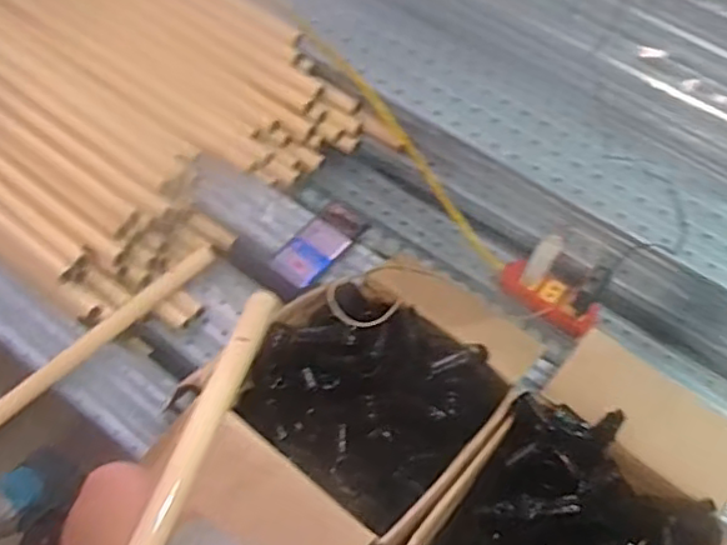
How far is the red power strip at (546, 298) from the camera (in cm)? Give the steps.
Endpoints: (503, 268), (593, 328)
Physical size ~ 16.9 cm
Apparent size = sqrt((593 - 503)**2 + (328 - 268)**2) = 108 px
Focal length ~ 740 px
Distance = focal length * physical size / apparent size = 740 * 16.9 / 108 = 115.8 cm
